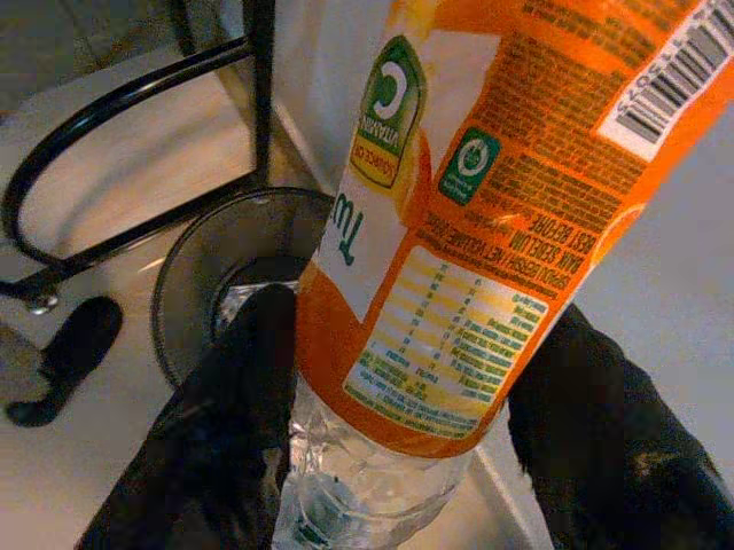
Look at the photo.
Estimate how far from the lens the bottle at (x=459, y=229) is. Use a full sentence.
In this image, the depth of the bottle at (x=459, y=229) is roughly 5.8 cm.
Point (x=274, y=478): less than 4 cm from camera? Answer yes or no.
No.
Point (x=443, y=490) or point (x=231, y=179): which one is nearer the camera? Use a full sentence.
The nearer to the camera, of point (x=443, y=490) and point (x=231, y=179), is point (x=443, y=490).
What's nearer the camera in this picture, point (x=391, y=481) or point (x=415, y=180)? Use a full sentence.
From the camera's viewpoint, the closer of point (x=391, y=481) and point (x=415, y=180) is point (x=415, y=180).
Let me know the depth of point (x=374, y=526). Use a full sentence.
In camera coordinates, point (x=374, y=526) has a depth of 9.5 cm.
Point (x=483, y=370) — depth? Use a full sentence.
The range from the camera to point (x=483, y=370) is 6.6 cm.
